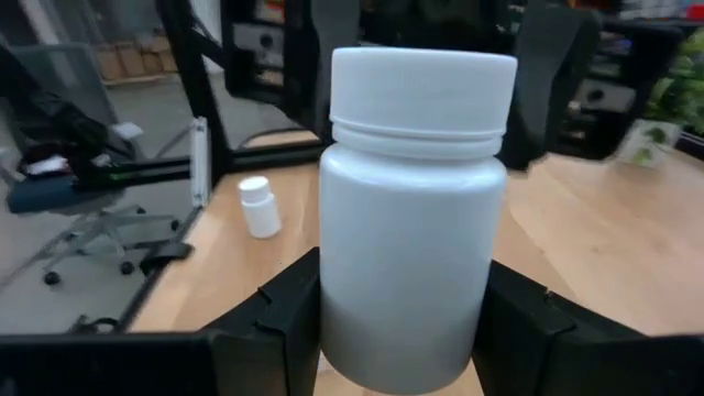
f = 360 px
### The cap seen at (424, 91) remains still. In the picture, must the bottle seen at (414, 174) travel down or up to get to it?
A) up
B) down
A) up

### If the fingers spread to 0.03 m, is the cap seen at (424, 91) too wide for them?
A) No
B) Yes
A) No

